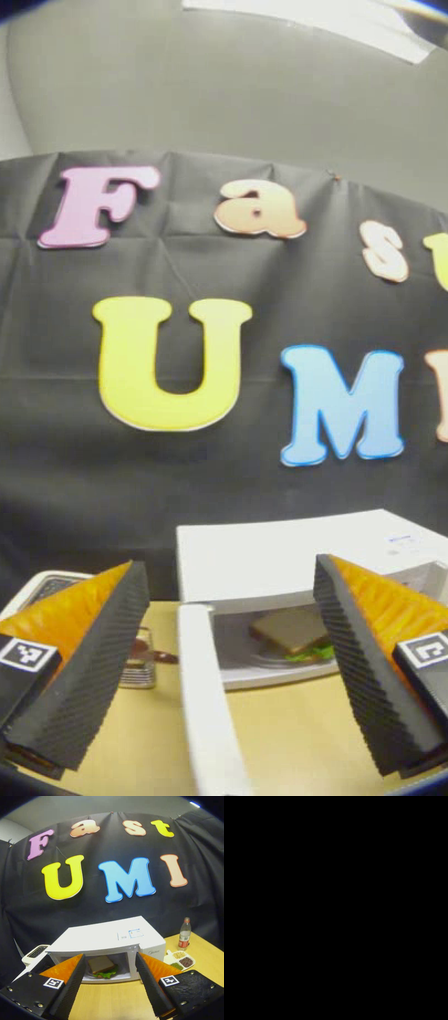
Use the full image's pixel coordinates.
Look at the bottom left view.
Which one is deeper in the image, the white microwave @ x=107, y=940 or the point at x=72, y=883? The point at x=72, y=883
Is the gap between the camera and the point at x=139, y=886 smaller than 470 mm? Nope
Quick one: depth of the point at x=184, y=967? 33 cm
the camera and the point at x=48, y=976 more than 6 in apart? Nope
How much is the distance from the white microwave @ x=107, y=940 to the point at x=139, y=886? 46 cm
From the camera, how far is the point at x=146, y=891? 68 cm
